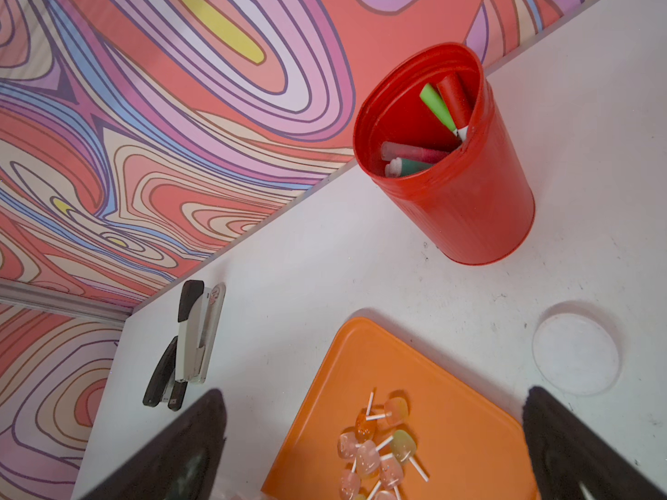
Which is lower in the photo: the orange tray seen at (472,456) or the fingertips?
the orange tray seen at (472,456)
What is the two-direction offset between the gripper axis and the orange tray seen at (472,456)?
right 74 mm, down 170 mm
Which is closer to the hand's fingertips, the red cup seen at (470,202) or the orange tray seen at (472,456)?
red cup
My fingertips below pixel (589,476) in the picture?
no
